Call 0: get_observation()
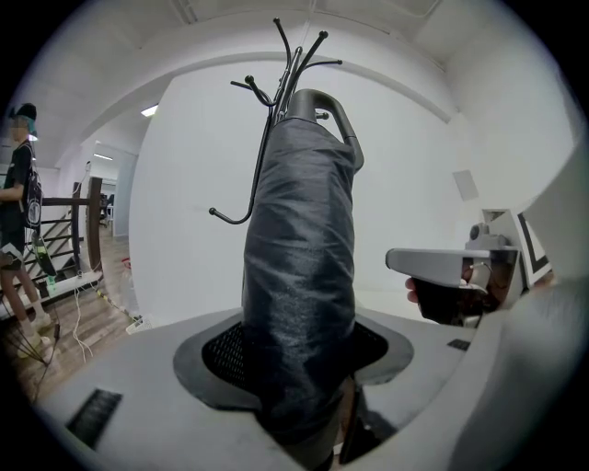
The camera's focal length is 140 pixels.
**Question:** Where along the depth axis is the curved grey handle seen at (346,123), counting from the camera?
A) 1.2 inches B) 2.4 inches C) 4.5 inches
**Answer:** C

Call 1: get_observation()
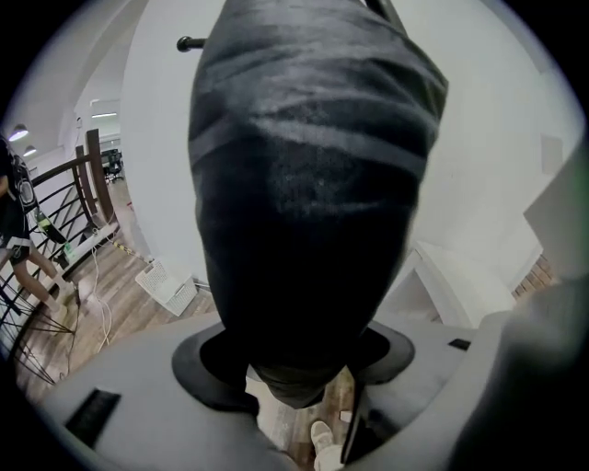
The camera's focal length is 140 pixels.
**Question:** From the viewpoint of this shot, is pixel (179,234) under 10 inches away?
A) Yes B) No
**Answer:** B

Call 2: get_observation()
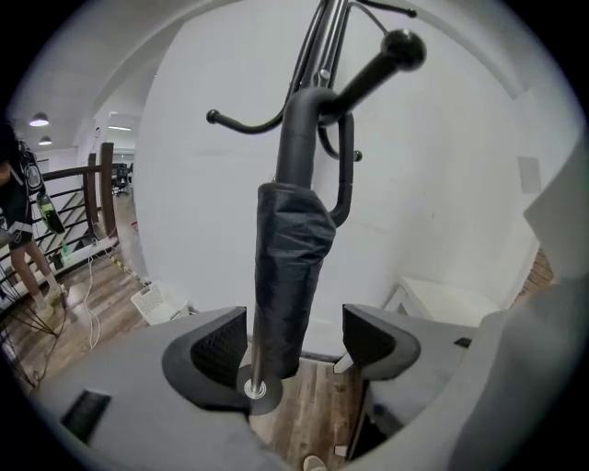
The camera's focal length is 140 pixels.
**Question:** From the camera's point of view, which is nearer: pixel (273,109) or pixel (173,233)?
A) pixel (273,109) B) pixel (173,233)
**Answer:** A

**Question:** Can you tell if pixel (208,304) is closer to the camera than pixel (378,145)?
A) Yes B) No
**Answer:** B

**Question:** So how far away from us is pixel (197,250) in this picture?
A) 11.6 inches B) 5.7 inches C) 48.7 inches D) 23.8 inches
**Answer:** D

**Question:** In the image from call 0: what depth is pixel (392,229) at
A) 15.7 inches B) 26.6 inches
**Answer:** B

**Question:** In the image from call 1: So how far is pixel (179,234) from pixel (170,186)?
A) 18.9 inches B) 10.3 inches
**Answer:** B

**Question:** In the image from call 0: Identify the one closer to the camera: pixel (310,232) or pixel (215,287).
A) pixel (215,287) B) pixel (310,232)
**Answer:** B

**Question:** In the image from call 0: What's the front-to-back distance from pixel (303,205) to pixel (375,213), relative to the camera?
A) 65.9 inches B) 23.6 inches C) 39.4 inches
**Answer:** B

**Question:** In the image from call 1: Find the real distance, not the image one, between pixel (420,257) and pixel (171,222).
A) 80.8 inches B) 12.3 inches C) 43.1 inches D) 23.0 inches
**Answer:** C

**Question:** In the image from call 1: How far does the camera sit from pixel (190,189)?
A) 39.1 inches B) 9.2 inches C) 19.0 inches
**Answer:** C

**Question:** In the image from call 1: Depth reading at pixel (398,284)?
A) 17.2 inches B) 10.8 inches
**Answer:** A

